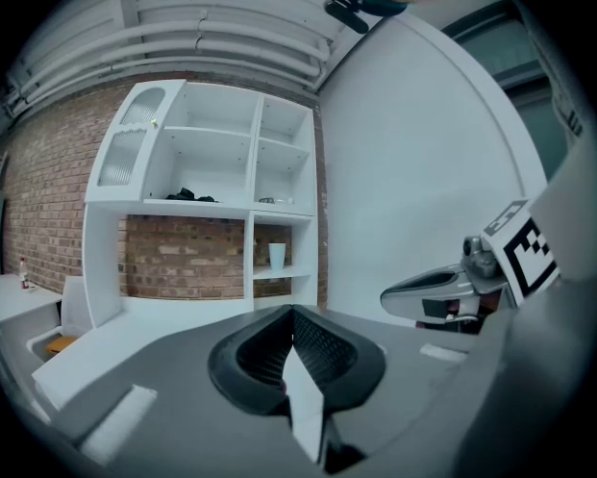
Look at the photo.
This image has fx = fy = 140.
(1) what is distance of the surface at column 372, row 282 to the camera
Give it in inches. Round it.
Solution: 30 in
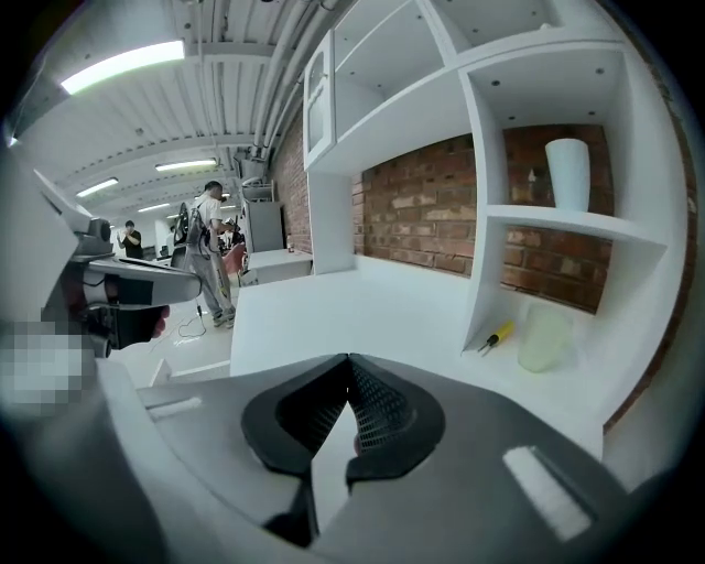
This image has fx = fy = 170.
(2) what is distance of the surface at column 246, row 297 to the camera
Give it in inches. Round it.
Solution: 23 in
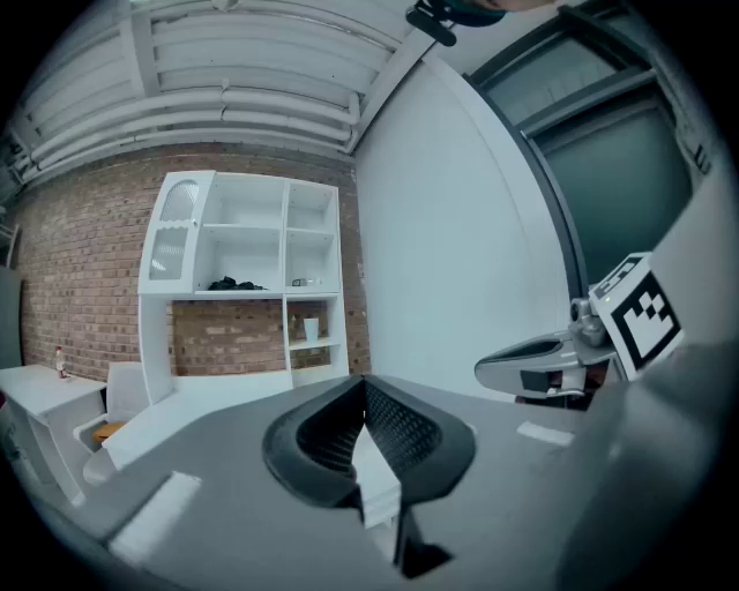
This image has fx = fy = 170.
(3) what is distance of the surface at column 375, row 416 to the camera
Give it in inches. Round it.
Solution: 4 in
